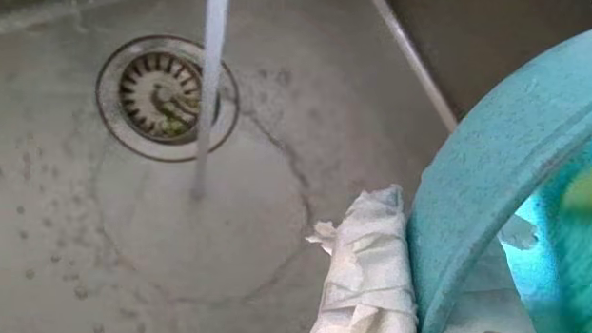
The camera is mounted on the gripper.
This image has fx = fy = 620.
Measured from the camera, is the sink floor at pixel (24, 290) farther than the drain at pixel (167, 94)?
no
